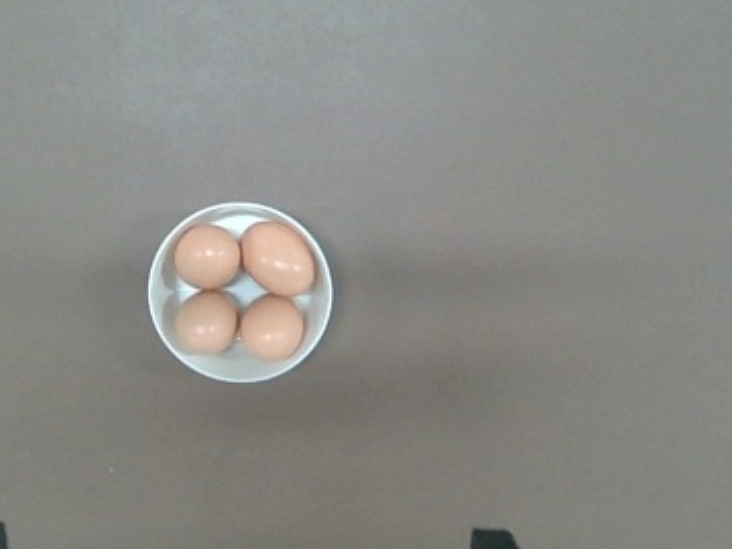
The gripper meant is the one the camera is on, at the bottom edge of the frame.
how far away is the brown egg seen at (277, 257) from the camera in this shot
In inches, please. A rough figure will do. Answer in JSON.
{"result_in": 20}
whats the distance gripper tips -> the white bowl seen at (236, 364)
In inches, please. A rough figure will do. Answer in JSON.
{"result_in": 14}
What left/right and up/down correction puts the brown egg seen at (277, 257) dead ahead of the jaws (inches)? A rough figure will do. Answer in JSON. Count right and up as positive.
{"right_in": 0, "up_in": 1}
